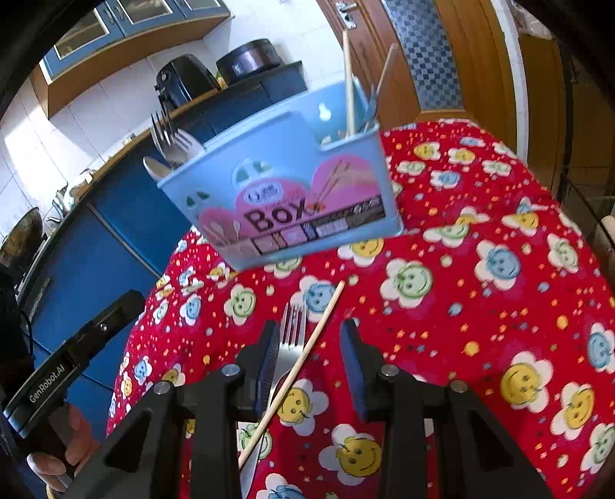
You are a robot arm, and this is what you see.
> Give me the range from the camera to the spot at pixel (x=143, y=309). Measure in m.
The z-distance from the camera to the spot at pixel (x=143, y=309) is 0.137 meters.
> Find the depth of the spot at pixel (x=401, y=94). Measure in m.
Measured from the camera, the spot at pixel (x=401, y=94) is 0.914 meters away.
> Who's farther from the camera here, the spot at pixel (x=319, y=437) or the spot at pixel (x=409, y=79)?
Of the pair the spot at pixel (x=319, y=437) and the spot at pixel (x=409, y=79), the one farther out is the spot at pixel (x=409, y=79).
> What is the depth value of the spot at pixel (x=312, y=395)? Measure in m.
The spot at pixel (x=312, y=395) is at a depth of 0.142 meters.
> What depth would a depth sensor at the camera report for the spot at pixel (x=260, y=221)? Measure in m.
The picture puts the spot at pixel (x=260, y=221) at a depth of 0.193 meters.
> In this picture, how far from the camera is the spot at pixel (x=162, y=349)? Measure in m.
Relative to the camera, the spot at pixel (x=162, y=349) sits at a depth of 0.232 meters.
